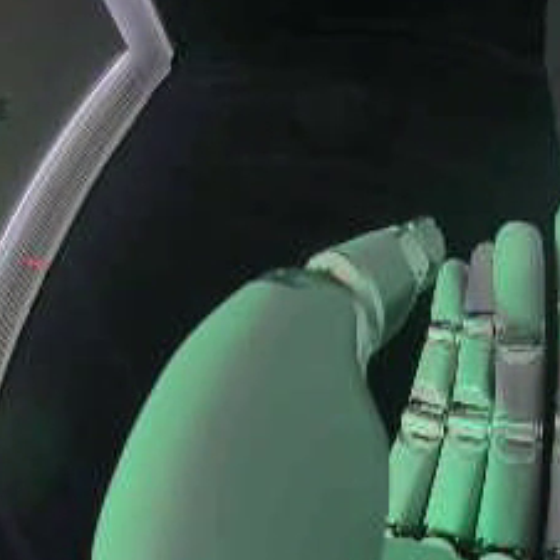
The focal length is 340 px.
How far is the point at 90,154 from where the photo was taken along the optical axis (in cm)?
161.8

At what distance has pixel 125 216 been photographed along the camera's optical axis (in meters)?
1.341

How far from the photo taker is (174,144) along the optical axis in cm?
143.7

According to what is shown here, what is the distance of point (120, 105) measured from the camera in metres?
1.727

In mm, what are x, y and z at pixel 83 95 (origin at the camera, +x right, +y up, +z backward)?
(-1049, 781, -1568)

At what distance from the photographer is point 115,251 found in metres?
1.263

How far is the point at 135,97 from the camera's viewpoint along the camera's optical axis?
179.5 cm

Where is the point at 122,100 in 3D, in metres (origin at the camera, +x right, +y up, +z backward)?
(-0.894, 0.805, -1.736)

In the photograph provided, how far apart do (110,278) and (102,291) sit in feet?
0.149

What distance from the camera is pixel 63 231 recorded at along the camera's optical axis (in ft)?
4.945

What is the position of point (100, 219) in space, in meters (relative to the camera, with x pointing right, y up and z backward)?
(-0.806, 0.230, -1.423)

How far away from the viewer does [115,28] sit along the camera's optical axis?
165.4cm

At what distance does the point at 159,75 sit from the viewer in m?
1.897
